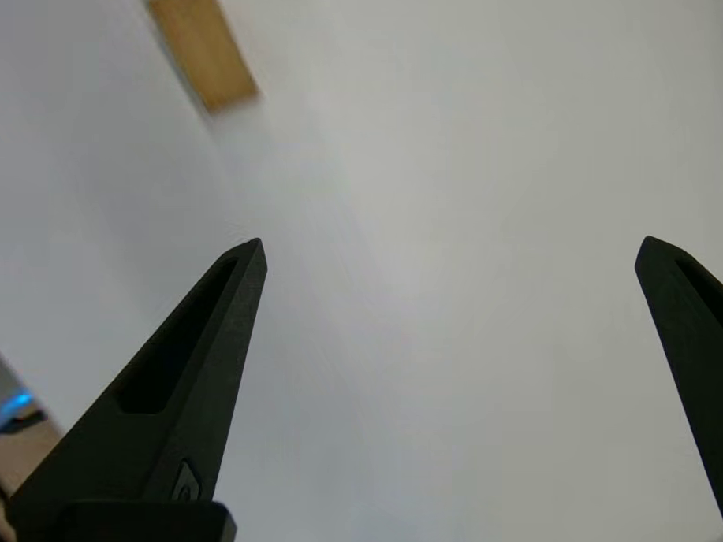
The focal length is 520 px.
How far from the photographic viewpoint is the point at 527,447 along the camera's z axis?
52.1 cm

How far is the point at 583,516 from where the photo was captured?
576mm

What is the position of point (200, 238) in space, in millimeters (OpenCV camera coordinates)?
(-116, -23, 367)

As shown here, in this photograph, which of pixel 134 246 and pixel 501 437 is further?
pixel 501 437

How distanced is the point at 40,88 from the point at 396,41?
25.5 centimetres

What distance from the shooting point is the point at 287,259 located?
0.393 metres

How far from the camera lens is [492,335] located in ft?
1.574

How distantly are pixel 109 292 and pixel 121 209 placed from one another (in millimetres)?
57

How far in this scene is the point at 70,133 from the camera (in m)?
0.322

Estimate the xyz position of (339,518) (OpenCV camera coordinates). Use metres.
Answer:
(-0.020, 0.224, 0.446)

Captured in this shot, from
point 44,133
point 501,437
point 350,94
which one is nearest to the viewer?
point 44,133

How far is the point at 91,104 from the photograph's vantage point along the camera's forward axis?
1.064 ft

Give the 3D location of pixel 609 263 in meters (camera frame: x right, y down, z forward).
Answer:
(0.254, -0.008, 0.517)

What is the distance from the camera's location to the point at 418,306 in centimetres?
44.4

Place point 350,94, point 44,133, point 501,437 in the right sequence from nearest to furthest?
point 44,133, point 350,94, point 501,437

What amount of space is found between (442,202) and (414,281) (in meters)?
0.071

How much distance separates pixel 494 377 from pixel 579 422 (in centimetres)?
13.9

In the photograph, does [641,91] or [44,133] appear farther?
[641,91]

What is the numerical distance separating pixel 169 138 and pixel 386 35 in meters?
0.183

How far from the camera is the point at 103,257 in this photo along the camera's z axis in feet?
1.119

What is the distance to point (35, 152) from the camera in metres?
0.313

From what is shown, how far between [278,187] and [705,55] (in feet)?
1.276

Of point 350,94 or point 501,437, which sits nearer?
point 350,94
